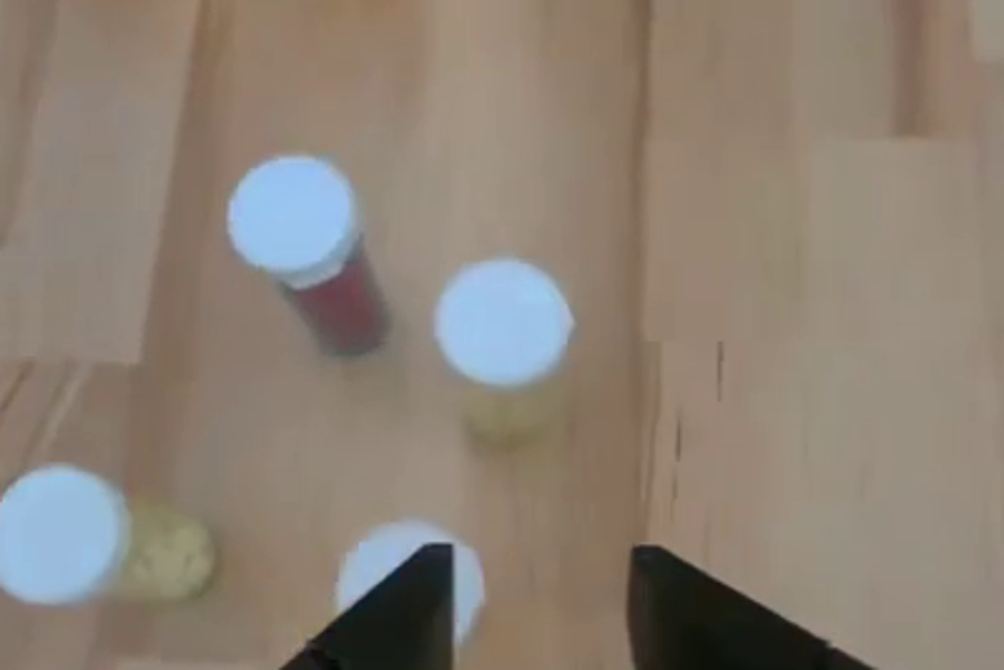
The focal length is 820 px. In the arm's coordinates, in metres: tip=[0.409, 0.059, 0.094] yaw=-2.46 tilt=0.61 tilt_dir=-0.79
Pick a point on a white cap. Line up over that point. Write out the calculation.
White cap: pixel (58, 523)
Spot straight below the gripper: (541, 608)
Gap right in the picture ≈ -0.094 m
Gap up in the picture ≈ 0.013 m
Picture right, in the arm's axes = (cos(yaw), sin(yaw)) = (cos(-2.46), sin(-2.46)) = (-0.777, -0.630)
Picture up, in the arm's axes = (-sin(yaw), cos(yaw)) = (0.630, -0.777)
Move = gap right × picture right + gap up × picture up = -0.094 × (-0.777, -0.630) + 0.013 × (0.630, -0.777) = (0.081, 0.049) m
New position = tip + move = (0.409, 0.059) + (0.081, 0.049) = (0.490, 0.108) m
Length of the move = √(0.081² + 0.049²) = 0.095 m
Lined up already (within 0.02 m)? 0.095 ≥ 0.02, so no
